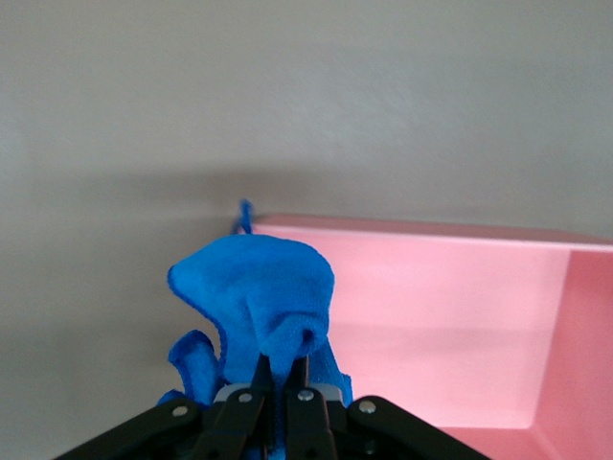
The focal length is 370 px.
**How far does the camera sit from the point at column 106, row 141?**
Maybe 321 mm.

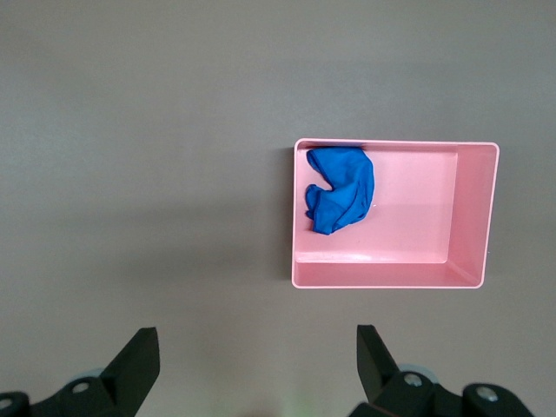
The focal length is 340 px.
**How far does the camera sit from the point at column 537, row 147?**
Maybe 619 mm.

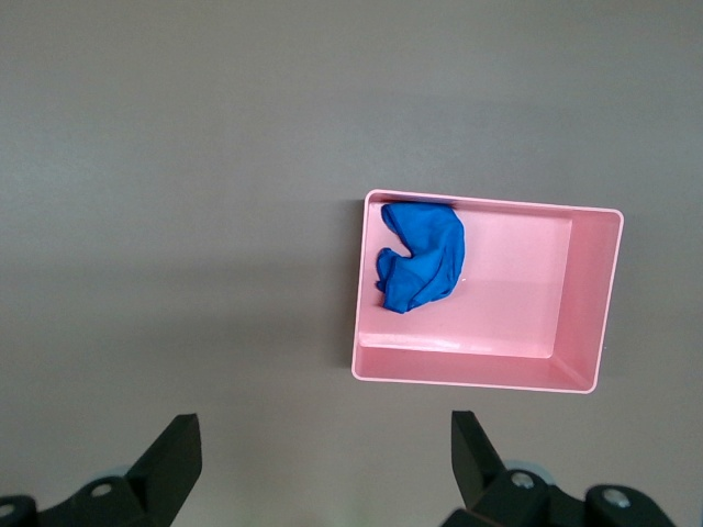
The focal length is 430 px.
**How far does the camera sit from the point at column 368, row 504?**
Maybe 684 mm.

